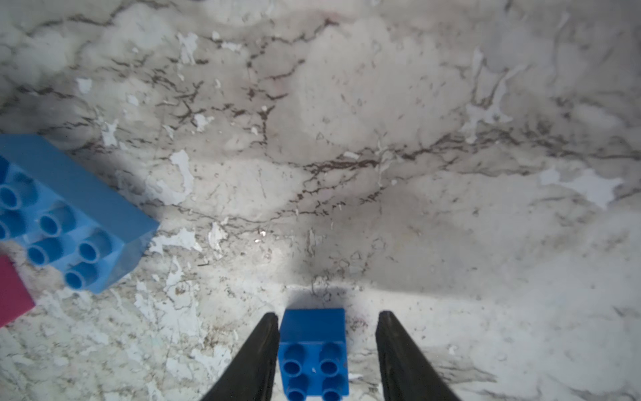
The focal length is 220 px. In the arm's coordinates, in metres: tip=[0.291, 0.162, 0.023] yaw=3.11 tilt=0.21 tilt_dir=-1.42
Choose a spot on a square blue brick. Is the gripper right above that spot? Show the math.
Square blue brick: at (314, 347)
Spot straight below the gripper: (325, 295)
Error right in the picture ≈ -0.004 m
Error up in the picture ≈ -0.011 m
Picture right, in the arm's axes = (cos(yaw), sin(yaw)) = (cos(3.11), sin(3.11)) = (-1.000, 0.032)
Picture up, in the arm's axes = (-sin(yaw), cos(yaw)) = (-0.032, -1.000)
Move = error right * picture right + error up * picture up = -0.004 * (-1.000, 0.032) + (-0.011) * (-0.032, -1.000) = (0.004, 0.011) m
Goal = tip + move = (0.291, 0.162) + (0.004, 0.011) = (0.295, 0.173) m
Length of the move = sqrt(0.004^2 + 0.011^2) = 0.012 m
Lined up (within 0.02 m)? 0.012 < 0.02, so yes
